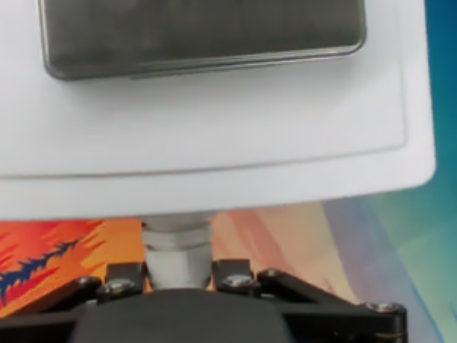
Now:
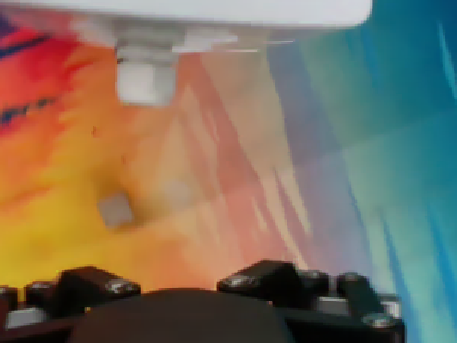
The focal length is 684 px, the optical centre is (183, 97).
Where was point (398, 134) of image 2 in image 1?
[456, 221]
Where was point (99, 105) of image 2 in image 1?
[125, 241]
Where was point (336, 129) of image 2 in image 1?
[387, 227]
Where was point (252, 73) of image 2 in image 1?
hidden
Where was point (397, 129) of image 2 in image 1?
[453, 216]
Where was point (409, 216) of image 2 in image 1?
out of view
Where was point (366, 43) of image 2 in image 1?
hidden
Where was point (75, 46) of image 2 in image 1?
hidden
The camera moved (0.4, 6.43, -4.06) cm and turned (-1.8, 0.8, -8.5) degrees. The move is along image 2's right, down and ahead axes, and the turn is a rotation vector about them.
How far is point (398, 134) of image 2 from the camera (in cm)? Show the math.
In image 1: (456, 221)
Lens distortion: small
With the camera's turn undone = (456, 221) rotated by (1.8, -0.8, 8.5) degrees = (424, 236)
Parallax in y = 236 - 134 = 102 px
Pixels from centre = 236 - 97 = 139 px
Depth = (focal length * move down - pixels from centre * move ahead) / parallax = (684 * 6.43 - 139 * (-4.06)) / 102 = (4398.12 - (-564.34)) / 102 = 4962.46 / 102 = 48.7 cm
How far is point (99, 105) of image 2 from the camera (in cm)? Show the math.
In image 1: (125, 241)
Lens distortion: small
With the camera's turn undone = (125, 241) rotated by (1.8, -0.8, 8.5) degrees = (97, 208)
Parallax in y = 208 - 105 = 103 px
Pixels from centre = 208 - 97 = 111 px
Depth = (focal length * move down - pixels from centre * move ahead) / parallax = (684 * 6.43 - 111 * (-4.06)) / 103 = (4398.12 - (-450.66)) / 103 = 4848.78 / 103 = 47.1 cm
